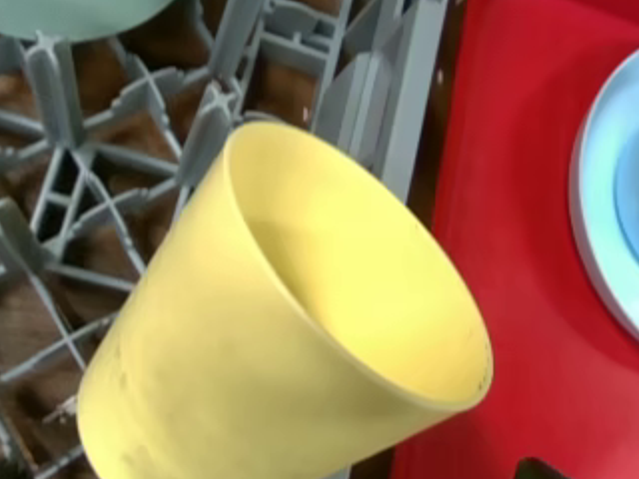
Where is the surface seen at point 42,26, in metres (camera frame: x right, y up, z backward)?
(-0.099, 0.076, -0.228)

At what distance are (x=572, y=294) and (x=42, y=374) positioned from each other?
25.1cm

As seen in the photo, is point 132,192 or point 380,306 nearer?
point 380,306

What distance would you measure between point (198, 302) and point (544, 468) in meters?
0.07

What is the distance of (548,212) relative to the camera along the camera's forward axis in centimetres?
33.6

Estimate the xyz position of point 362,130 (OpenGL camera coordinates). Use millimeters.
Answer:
(15, 38, -232)

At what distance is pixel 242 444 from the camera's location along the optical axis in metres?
0.13

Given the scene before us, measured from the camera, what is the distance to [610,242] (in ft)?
1.10

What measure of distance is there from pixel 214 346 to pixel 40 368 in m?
0.16

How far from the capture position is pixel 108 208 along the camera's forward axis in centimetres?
25.3

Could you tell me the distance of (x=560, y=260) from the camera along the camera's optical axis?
33.3 centimetres

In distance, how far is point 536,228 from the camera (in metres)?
0.33

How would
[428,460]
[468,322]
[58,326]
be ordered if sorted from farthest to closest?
[428,460] > [58,326] > [468,322]

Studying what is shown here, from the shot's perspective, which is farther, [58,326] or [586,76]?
[586,76]

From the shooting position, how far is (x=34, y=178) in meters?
0.26

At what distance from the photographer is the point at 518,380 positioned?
1.028ft

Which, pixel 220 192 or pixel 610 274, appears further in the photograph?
pixel 610 274

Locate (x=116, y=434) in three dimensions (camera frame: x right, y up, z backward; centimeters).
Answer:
(-4.7, -4.5, -14.6)

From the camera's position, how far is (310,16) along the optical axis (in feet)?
0.96

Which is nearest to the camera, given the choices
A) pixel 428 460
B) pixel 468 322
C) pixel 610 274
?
pixel 468 322

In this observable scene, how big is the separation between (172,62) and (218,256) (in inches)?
7.69

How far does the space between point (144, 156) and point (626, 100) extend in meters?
0.25

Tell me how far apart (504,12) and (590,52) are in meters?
0.05
